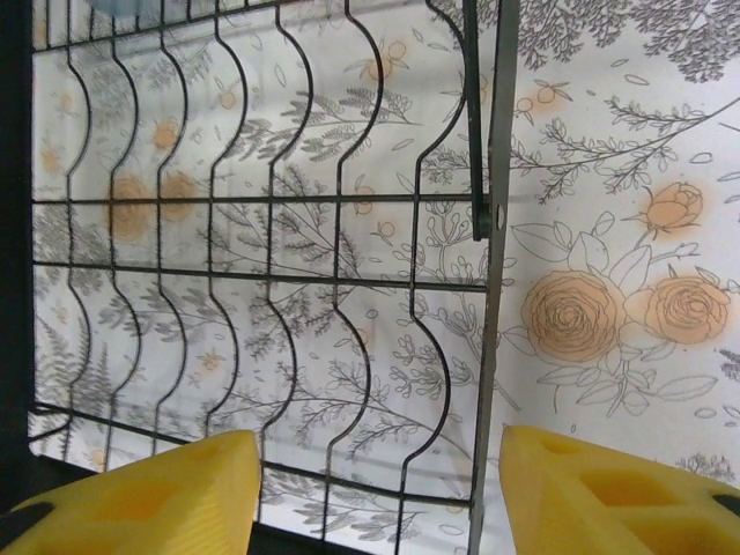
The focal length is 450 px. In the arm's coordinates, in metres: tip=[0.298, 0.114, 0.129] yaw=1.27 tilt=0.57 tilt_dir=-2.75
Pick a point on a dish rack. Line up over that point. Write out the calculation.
Dish rack: pixel (47, 409)
Going straight down, the gripper lands at: (476, 353)
Error right in the image ≈ -0.269 m
Error up in the image ≈ -0.047 m
Image right, in the arm's axes = (cos(yaw), sin(yaw)) = (cos(1.27), sin(1.27)) = (0.296, 0.955)
Image up, in the arm's axes = (-sin(yaw), cos(yaw)) = (-0.955, 0.296)
Move = error right * image right + error up * image up = -0.269 * (0.296, 0.955) + (-0.047) * (-0.955, 0.296) = (-0.035, -0.271) m
New position = tip + move = (0.298, 0.114) + (-0.035, -0.271) = (0.263, -0.157) m
Distance to move = sqrt((-0.035)^2 + (-0.271)^2) = 0.273 m
Lined up before the move (within 0.02 m)? 0.273 >= 0.02, so no
